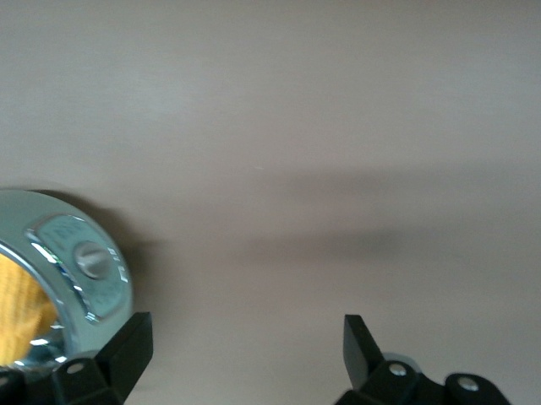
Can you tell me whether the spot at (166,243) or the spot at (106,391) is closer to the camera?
Between the spot at (166,243) and the spot at (106,391), the lens is nearest to the spot at (106,391).
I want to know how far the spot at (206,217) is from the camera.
The range from the camera to the spot at (206,217) is 40.5 centimetres.
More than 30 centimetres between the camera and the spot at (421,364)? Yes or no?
Yes.
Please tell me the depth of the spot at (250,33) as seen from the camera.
The spot at (250,33) lies at roughly 35.9 centimetres from the camera.
